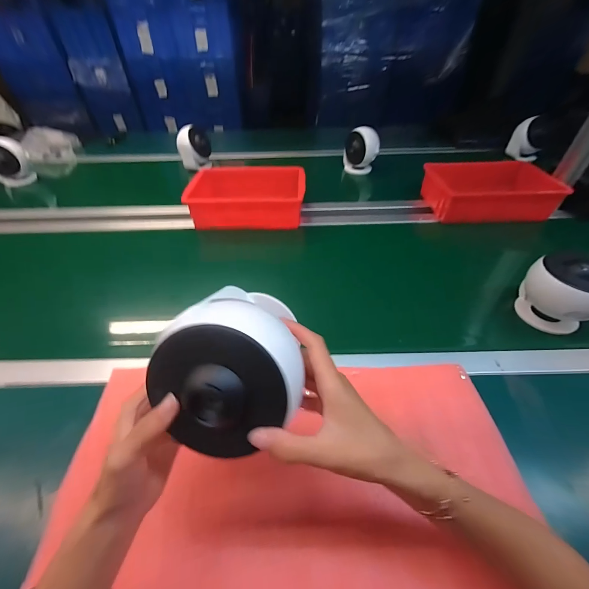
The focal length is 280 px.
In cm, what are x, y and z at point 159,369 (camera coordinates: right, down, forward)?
(-9.7, 5.4, 20.3)

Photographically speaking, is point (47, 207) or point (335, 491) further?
point (47, 207)

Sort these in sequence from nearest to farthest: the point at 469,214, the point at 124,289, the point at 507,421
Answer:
the point at 507,421 < the point at 469,214 < the point at 124,289

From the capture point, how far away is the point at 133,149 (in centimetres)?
136.3

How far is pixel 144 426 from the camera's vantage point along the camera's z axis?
0.641ft

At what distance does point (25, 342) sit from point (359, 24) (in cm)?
268.1

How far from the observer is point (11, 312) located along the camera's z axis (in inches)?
40.24

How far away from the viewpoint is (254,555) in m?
0.281

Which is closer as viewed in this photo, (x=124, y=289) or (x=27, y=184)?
(x=27, y=184)

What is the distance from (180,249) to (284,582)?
4.689 ft

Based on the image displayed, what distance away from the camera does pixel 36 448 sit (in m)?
0.381

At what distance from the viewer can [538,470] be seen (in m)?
0.375

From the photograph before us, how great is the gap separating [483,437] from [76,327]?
1465mm

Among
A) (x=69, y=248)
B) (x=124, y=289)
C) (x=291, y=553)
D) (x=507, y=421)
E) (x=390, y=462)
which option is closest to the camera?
(x=390, y=462)

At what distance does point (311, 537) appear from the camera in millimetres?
292

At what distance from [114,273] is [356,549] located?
141.3 cm

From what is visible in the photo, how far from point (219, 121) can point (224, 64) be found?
363mm

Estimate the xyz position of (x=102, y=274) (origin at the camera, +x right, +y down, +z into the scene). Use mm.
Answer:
(-868, -89, 1285)

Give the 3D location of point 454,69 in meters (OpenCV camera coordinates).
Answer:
(1.175, -1.658, 2.085)

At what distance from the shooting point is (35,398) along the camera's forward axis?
15.94 inches

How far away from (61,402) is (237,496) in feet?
0.996

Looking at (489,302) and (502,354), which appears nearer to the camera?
(502,354)

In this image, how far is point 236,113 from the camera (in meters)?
2.222
